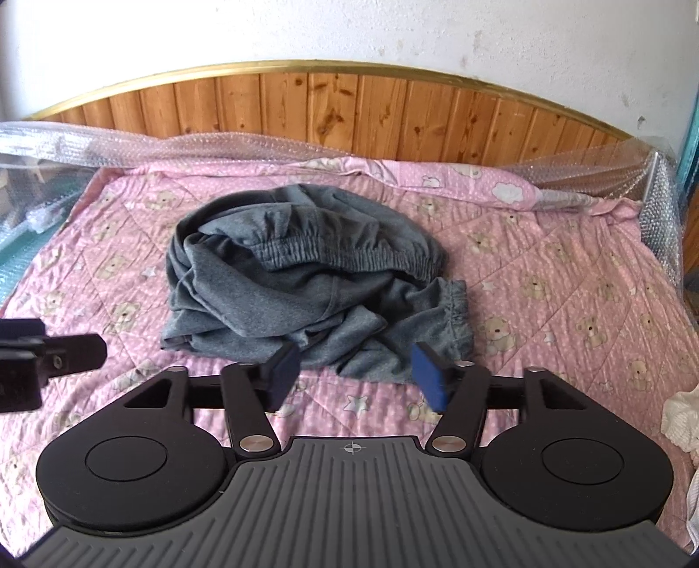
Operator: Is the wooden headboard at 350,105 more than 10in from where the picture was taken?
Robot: yes
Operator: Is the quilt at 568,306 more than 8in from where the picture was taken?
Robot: yes
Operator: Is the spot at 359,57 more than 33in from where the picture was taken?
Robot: no
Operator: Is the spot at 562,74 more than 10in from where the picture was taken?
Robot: yes
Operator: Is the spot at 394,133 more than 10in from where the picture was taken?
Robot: yes
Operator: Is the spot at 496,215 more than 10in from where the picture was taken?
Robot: yes
